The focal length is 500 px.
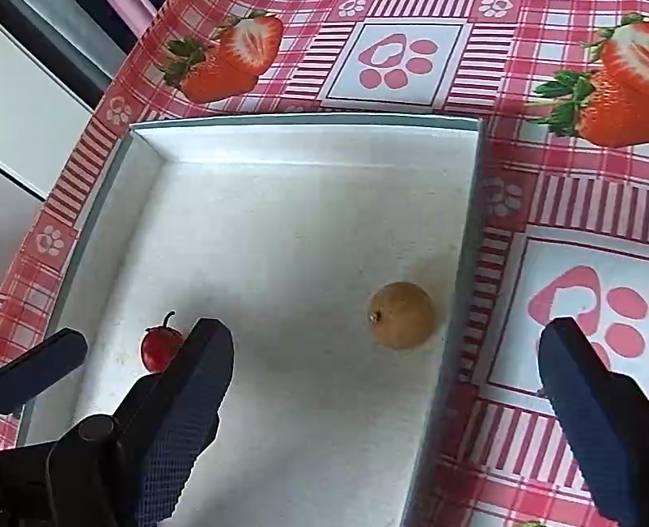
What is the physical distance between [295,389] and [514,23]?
219mm

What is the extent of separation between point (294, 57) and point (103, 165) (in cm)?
14.2

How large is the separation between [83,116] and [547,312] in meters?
1.31

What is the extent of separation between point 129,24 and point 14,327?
122.0cm

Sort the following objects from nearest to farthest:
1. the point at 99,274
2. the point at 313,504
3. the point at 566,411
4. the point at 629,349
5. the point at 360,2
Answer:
the point at 566,411 → the point at 629,349 → the point at 313,504 → the point at 99,274 → the point at 360,2

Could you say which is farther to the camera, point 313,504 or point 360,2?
point 360,2

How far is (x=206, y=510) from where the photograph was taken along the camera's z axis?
0.20 meters

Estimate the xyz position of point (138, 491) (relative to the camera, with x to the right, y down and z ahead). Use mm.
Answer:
(-31, 38, 72)

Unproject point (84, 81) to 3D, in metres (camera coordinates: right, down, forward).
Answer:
(-0.658, -0.460, 1.162)

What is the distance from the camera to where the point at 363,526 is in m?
0.17

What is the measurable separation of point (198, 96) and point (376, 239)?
17.7cm

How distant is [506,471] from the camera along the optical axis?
16.2 cm

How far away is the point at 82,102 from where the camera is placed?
1.17 m

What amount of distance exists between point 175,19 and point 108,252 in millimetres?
166

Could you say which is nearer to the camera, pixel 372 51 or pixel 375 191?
pixel 375 191

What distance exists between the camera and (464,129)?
186 millimetres

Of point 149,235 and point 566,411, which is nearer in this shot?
point 566,411

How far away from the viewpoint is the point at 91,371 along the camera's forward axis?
0.866ft

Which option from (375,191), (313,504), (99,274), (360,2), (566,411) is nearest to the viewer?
(566,411)

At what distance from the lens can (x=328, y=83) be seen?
0.900ft

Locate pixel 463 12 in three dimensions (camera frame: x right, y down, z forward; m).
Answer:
(0.079, -0.144, 0.253)

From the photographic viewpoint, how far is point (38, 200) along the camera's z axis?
4.058ft

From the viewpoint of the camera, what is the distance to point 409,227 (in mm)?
212
